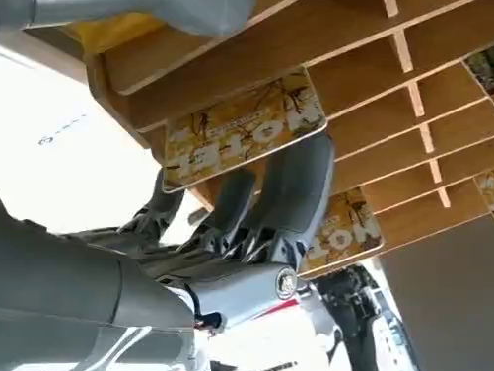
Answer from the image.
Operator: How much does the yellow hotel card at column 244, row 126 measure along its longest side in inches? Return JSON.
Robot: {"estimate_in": 2}
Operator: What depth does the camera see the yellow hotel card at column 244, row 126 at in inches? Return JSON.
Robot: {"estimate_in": 6}
